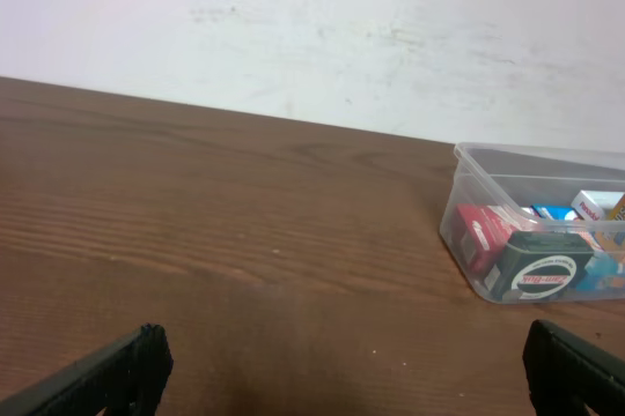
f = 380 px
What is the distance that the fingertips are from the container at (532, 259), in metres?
About 0.253 m from the container.
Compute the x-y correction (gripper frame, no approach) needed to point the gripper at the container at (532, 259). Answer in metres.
It's 0.154 m to the right and 0.094 m down in the gripper's frame.
